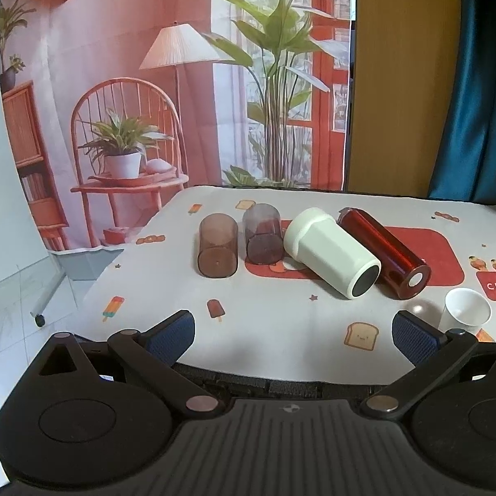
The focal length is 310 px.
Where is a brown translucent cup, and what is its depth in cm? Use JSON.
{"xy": [219, 230], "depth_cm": 48.1}
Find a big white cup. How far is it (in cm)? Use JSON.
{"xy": [467, 311], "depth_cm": 35.2}
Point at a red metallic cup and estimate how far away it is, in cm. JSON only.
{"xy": [405, 272], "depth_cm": 40.9}
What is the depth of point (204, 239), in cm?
46.5
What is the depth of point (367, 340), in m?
0.374
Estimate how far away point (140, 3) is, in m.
0.590
